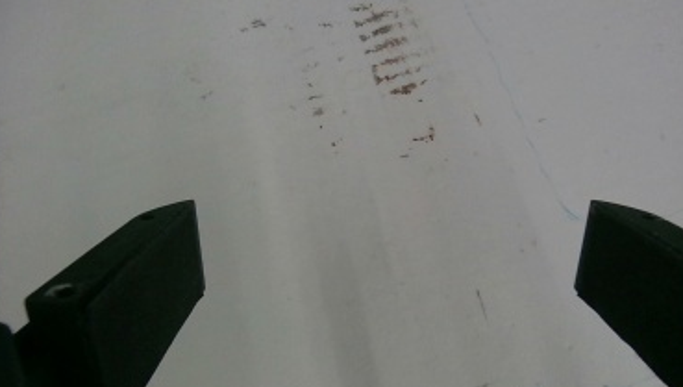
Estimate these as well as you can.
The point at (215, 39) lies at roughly 0.254 m from the camera.
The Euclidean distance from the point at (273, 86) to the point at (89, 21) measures 0.127 m.
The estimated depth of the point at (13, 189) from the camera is 0.225 m.
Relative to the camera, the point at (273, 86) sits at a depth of 0.245 m.
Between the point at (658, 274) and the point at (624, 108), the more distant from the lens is the point at (624, 108).
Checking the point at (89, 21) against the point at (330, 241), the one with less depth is the point at (330, 241).
